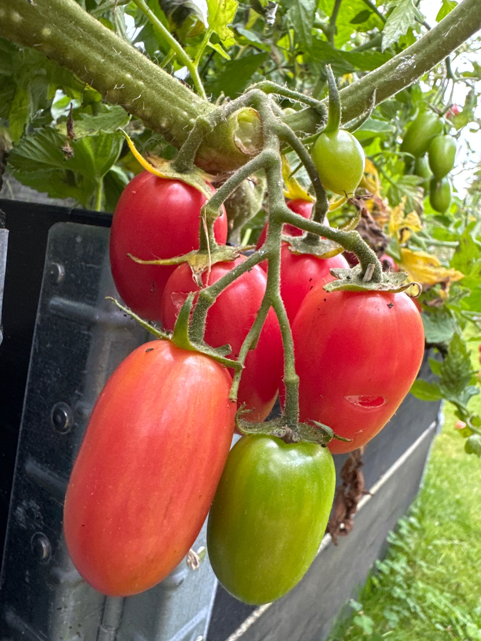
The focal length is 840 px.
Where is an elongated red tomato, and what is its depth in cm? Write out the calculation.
Location: (148, 467)
Edge pixels: (104, 592), (188, 352)
Span in the image = sqrt((188 - 104)^2 + (592 - 352)^2) = 254 px
Physical span ≈ 6.3 cm
Depth = focal length * physical span / span in the image = 840 * 6.3 / 254 = 20.8 cm
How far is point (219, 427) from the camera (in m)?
0.211
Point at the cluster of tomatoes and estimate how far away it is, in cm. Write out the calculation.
Location: (195, 412)
Edge pixels: (138, 591), (308, 204)
Span in the image = sqrt((308 - 138)^2 + (591 - 204)^2) = 423 px
Physical span ≈ 11.0 cm
Depth = focal length * physical span / span in the image = 840 * 11.0 / 423 = 21.8 cm
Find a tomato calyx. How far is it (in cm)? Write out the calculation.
Location: (183, 334)
Edge pixels: (106, 297), (242, 366)
Span in the image = sqrt((242 - 106)^2 + (366 - 297)^2) = 153 px
Physical span ≈ 3.9 cm
Depth = focal length * physical span / span in the image = 840 * 3.9 / 153 = 21.4 cm
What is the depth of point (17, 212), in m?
0.315
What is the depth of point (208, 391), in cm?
21.0
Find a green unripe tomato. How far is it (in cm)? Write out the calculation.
Location: (269, 515)
Edge pixels: (243, 600), (292, 443)
Span in the image = sqrt((292 - 243)^2 + (600 - 443)^2) = 164 px
Physical span ≈ 4.3 cm
Depth = focal length * physical span / span in the image = 840 * 4.3 / 164 = 22.0 cm
